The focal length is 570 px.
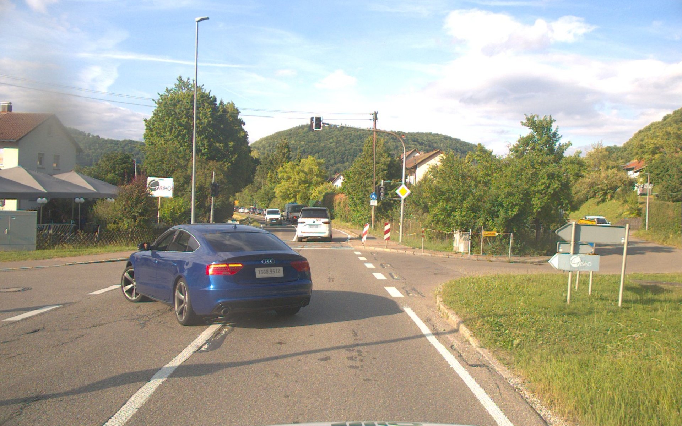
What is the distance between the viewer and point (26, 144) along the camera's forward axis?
47.9 metres

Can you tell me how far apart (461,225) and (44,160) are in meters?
40.0

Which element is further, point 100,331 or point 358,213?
point 358,213

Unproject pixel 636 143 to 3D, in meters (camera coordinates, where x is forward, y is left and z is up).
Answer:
(63.45, -32.05, 6.99)

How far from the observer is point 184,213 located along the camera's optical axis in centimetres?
3844

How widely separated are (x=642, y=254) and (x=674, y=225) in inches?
466

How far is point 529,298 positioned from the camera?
10.7 meters

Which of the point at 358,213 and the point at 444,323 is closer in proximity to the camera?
the point at 444,323

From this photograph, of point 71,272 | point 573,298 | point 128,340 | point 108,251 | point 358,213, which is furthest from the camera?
point 358,213

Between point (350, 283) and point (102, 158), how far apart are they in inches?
1638

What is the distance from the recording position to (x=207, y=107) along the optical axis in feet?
224

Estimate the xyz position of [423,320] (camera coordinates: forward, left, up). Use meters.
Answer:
(8.50, -1.14, -1.57)

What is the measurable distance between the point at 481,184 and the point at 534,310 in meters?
25.5

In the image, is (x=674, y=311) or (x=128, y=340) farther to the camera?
(x=674, y=311)

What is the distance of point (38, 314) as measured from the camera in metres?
9.26

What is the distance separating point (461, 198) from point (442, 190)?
3.60 feet

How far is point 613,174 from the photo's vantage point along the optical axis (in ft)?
224

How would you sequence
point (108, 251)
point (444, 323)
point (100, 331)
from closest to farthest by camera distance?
point (100, 331) → point (444, 323) → point (108, 251)

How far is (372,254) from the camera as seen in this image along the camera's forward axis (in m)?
22.8

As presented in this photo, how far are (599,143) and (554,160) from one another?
2191 inches

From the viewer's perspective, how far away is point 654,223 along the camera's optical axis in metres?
43.3

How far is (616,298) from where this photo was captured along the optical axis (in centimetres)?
1209

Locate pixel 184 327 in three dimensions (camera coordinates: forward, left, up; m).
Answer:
(7.93, 2.24, -1.56)
